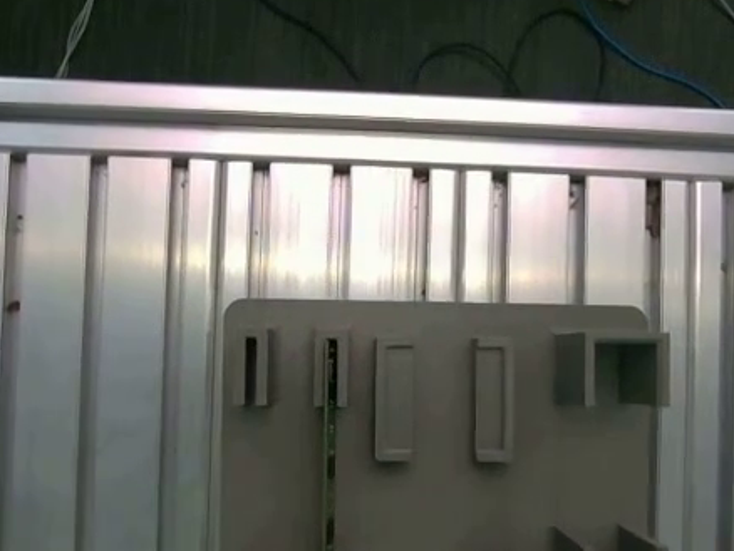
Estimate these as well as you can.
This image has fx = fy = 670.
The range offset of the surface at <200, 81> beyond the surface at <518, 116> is 84 cm.
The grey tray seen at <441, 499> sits 31 cm from the camera.
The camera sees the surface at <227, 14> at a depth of 120 cm.
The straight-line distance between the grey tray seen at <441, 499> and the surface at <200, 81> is 103 cm.
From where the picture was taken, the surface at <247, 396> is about 30 cm away.
